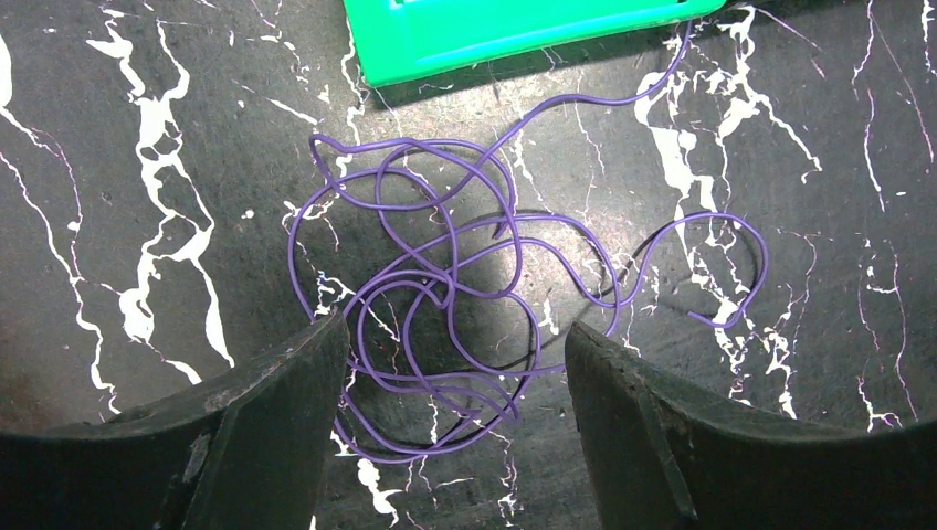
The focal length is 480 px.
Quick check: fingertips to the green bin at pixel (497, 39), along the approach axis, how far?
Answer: About 0.06 metres.
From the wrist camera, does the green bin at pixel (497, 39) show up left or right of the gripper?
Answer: That's right.
